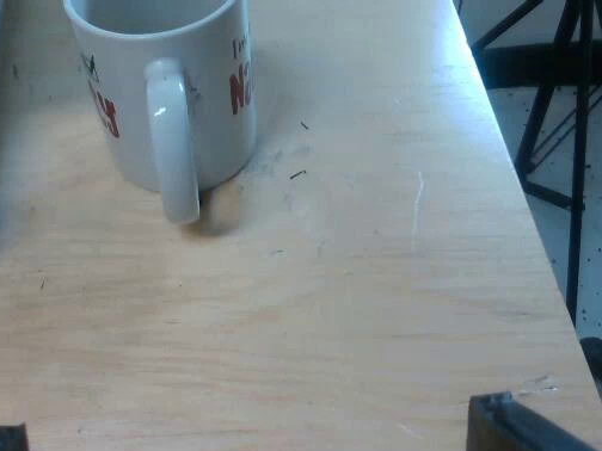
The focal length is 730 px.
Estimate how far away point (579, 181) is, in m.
1.393
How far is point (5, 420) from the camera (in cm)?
31.2
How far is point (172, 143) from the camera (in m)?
0.306
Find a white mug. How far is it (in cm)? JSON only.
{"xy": [196, 84], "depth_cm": 32.3}
